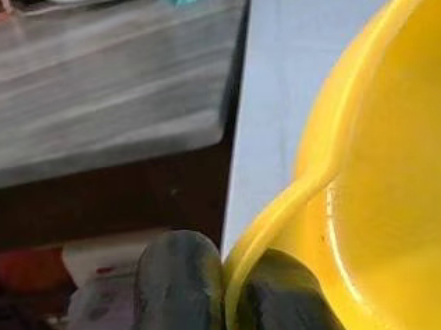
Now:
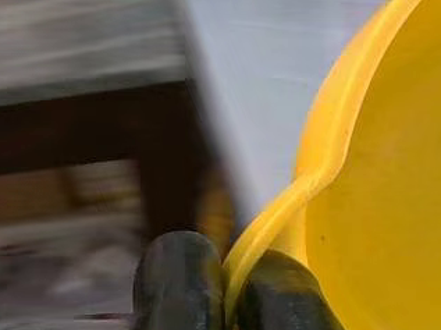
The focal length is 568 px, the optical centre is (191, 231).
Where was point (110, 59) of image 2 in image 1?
[130, 119]
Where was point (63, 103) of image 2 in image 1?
[76, 179]
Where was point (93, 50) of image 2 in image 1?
[118, 104]
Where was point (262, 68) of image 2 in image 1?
hidden
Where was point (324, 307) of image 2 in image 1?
on the gripper
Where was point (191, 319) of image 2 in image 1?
on the gripper
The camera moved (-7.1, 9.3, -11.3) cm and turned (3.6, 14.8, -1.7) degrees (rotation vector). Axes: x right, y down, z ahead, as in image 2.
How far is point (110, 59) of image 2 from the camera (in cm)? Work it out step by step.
Same point in image 1: (130, 119)
Lens distortion: small
Corrected for the turn = (130, 119) rotated by (-3.6, -14.8, 1.7) degrees = (-22, 146)
Disparity in x = -22 - 110 = -132 px
Pixels from centre = -22 - 191 = -213 px
Depth = (focal length × move right - pixels from centre × move ahead) / disparity = (568 × (-7.1) - (-213) × (-11.3)) / (-132) = (-4032.8 - 2406.9) / (-132) = -6439.7 / (-132) = 48.8 cm
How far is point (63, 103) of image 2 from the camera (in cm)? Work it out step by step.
Same point in image 1: (76, 179)
Lens distortion: small
Corrected for the turn = (76, 179) rotated by (-3.6, -14.8, 1.7) degrees = (-87, 206)
Disparity in x = -87 - 63 = -150 px
Pixels from centre = -87 - 191 = -278 px
Depth = (focal length × move right - pixels from centre × move ahead) / disparity = (568 × (-7.1) - (-278) × (-11.3)) / (-150) = (-4032.8 - 3141.4) / (-150) = -7174.2 / (-150) = 47.8 cm
